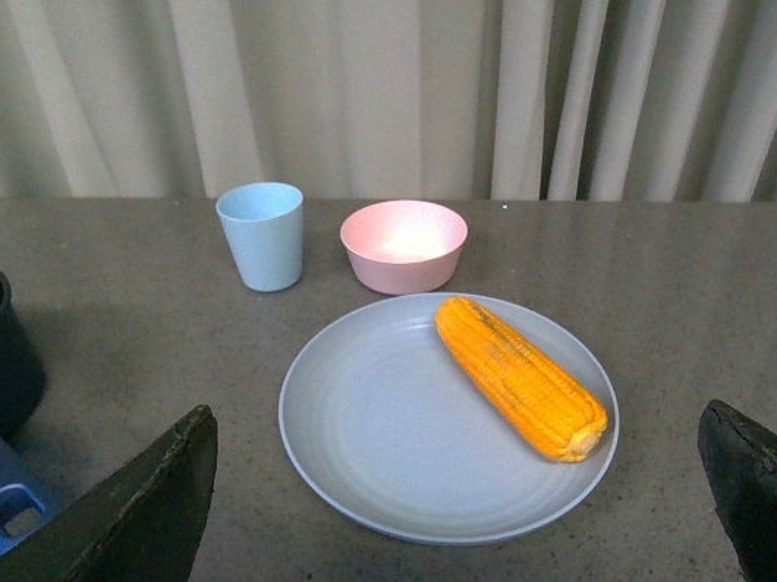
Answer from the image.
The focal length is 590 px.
[INFO] the plate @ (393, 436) depth value: 39.5 centimetres.
[INFO] sideways move to the plate: Left by 1.8 centimetres.
